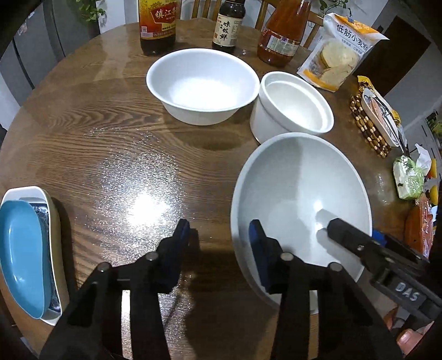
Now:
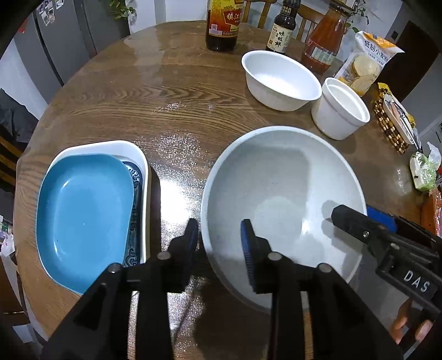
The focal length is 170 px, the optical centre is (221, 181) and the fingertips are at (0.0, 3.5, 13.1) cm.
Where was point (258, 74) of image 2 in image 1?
[175, 82]
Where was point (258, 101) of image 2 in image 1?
[174, 117]
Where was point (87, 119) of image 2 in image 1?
[28, 153]
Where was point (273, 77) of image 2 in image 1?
[195, 83]
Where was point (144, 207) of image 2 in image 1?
[50, 248]
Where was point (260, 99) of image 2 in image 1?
[174, 116]
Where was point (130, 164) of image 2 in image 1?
[45, 206]
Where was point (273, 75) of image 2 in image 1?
[196, 79]
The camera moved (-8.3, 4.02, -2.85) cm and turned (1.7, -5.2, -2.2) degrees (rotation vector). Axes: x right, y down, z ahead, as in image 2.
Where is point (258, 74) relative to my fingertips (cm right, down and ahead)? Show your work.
In image 1: (175, 82)
Lens distortion: too large to triangulate
Depth by eye: about 22.4 cm
Right of the camera: about 5.8 cm
Down from the camera: about -16.7 cm
From the fingertips = (right, down, depth) - fingertips = (5.8, -16.7, 22.4) - (0.0, 3.5, 13.1) = (5.8, -20.2, 9.3) cm
Is that point where the fingertips would close? no
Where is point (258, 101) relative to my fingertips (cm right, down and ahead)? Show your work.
In image 1: (174, 117)
Lens distortion: too large to triangulate
Depth by eye: about 21.8 cm
Right of the camera: about 5.2 cm
Down from the camera: about -11.3 cm
From the fingertips = (right, down, depth) - fingertips = (5.2, -11.3, 21.8) - (0.0, 3.5, 13.1) = (5.2, -14.8, 8.7) cm
Is that point where the fingertips would close? no
